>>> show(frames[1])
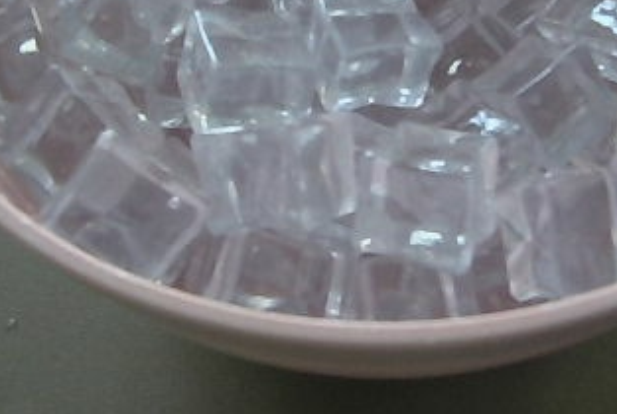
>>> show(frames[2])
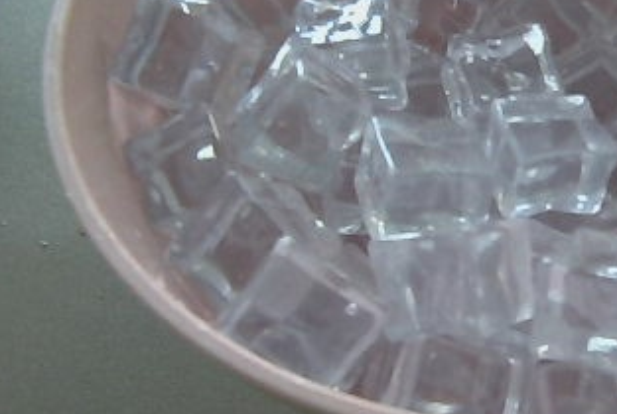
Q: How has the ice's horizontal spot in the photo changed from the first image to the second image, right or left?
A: right
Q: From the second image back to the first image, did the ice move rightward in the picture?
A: no
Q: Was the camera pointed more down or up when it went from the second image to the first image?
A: down
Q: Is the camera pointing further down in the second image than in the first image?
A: no
